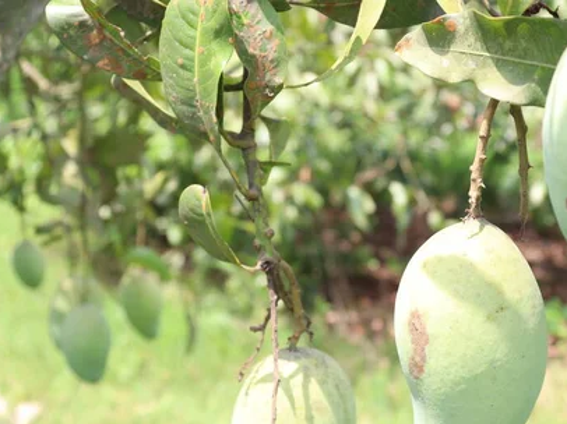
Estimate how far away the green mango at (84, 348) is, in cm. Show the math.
Edges: (86, 303), (87, 382)
Actual span ≈ 10.1 cm
Span in the image = √((87 - 86)² + (382 - 303)²) = 79 px
Focal length ≈ 920 px
Depth = focal length × actual span / span in the image = 920 × 10.1 / 79 = 117.6 cm
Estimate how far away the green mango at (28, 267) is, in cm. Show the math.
Edges: (28, 240), (29, 287)
Actual span ≈ 7.3 cm
Span in the image = √((29 - 28)² + (287 - 240)²) = 47 px
Depth = focal length × actual span / span in the image = 920 × 7.3 / 47 = 142.9 cm
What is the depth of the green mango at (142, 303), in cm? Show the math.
Edges: (142, 269), (142, 336)
Actual span ≈ 9.7 cm
Span in the image = 336 - 269 = 67 px
Depth = focal length × actual span / span in the image = 920 × 9.7 / 67 = 133.2 cm
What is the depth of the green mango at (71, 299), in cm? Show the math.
Edges: (97, 285), (48, 334)
Actual span ≈ 9.8 cm
Span in the image = √((97 - 48)² + (334 - 285)²) = 69 px
Depth = focal length × actual span / span in the image = 920 × 9.8 / 69 = 130.7 cm
